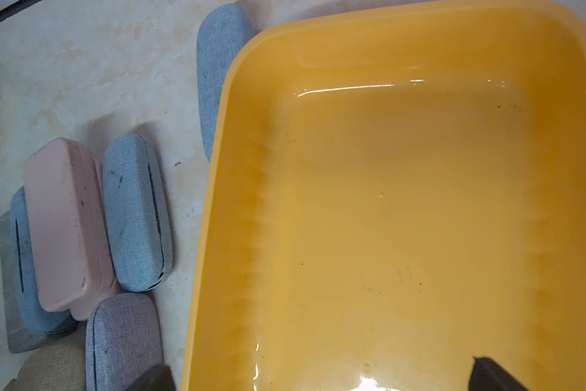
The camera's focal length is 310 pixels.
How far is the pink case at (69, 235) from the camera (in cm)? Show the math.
Actual span ≈ 18.2 cm
Edges: (55, 139), (83, 320)
Apparent span = sqrt((83 - 55)^2 + (320 - 139)^2) = 183 px
Distance = focal length * actual span / apparent span = 310 * 18.2 / 183 = 30.8 cm
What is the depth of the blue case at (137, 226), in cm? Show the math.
Actual span ≈ 15.8 cm
Edges: (124, 135), (147, 290)
Apparent span = sqrt((147 - 124)^2 + (290 - 135)^2) = 157 px
Distance = focal length * actual span / apparent span = 310 * 15.8 / 157 = 31.2 cm
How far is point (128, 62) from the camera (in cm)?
39.9
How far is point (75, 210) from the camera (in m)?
0.310
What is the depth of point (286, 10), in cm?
32.8
